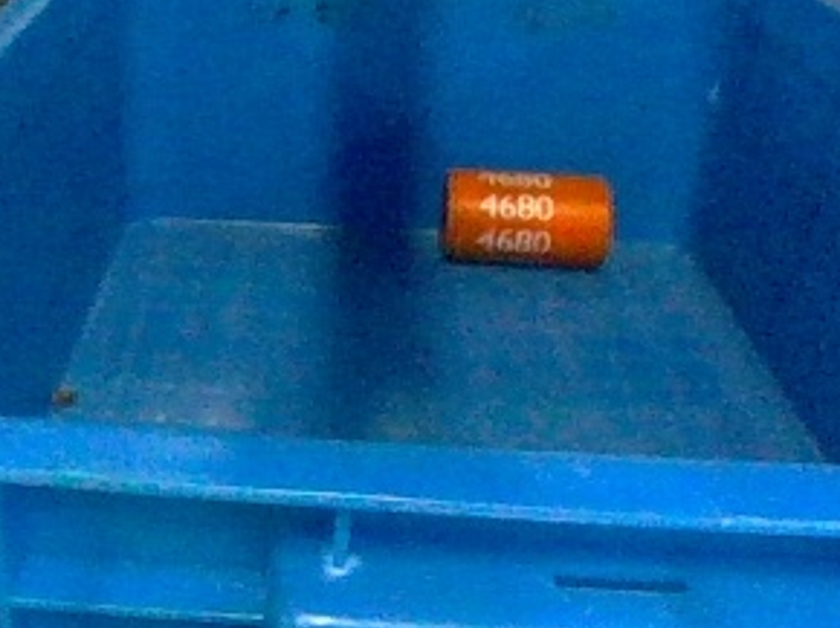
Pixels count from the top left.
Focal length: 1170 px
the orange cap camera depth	22.1 inches
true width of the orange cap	1.8 inches
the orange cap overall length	3.2 inches
